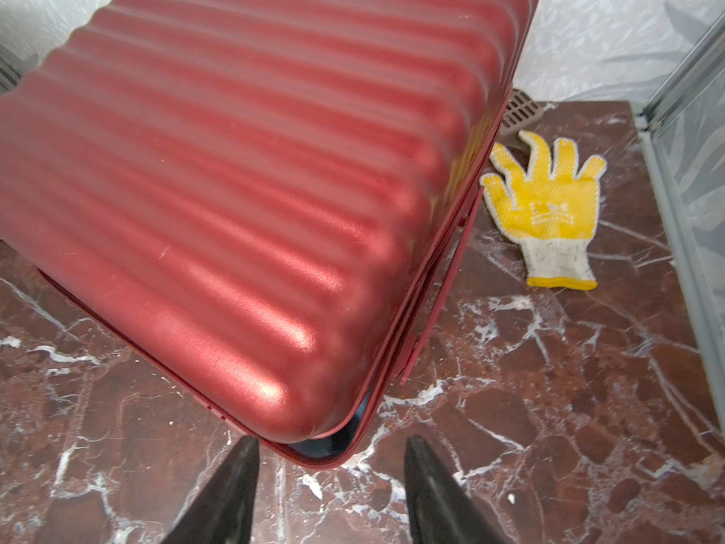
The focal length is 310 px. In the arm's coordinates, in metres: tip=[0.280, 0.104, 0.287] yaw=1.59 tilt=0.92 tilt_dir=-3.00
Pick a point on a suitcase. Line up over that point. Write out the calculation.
Suitcase: pixel (226, 167)
Going straight down, the gripper lands at: (369, 436)
Offset right in the image ≈ -0.070 m
Offset up in the image ≈ 0.142 m
Image right, in the arm's axes = (cos(yaw), sin(yaw)) = (cos(1.59), sin(1.59)) = (-0.019, 1.000)
Image up, in the arm's axes = (-sin(yaw), cos(yaw)) = (-1.000, -0.019)
Move = offset right × image right + offset up × image up = -0.070 × (-0.019, 1.000) + 0.142 × (-1.000, -0.019) = (-0.141, -0.073) m
New position = tip + move = (0.280, 0.104) + (-0.141, -0.073) = (0.139, 0.031) m
Distance to move = √((-0.141)² + (-0.073)²) = 0.159 m
Lined up before the move (within 0.02 m)? 0.159 ≥ 0.02, so no
